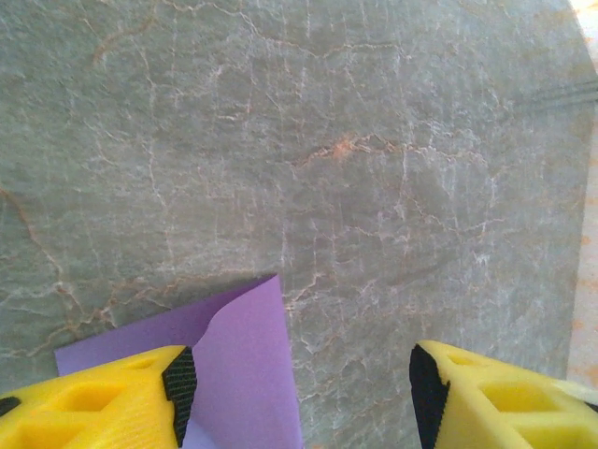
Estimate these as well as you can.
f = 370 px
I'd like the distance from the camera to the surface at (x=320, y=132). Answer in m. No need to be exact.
0.19
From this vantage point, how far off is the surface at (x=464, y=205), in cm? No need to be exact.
31
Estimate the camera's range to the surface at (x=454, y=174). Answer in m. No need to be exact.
0.29
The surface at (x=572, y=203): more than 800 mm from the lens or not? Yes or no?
No.
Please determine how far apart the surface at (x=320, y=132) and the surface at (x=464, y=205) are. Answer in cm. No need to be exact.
17
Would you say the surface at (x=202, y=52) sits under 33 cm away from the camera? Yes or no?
Yes.
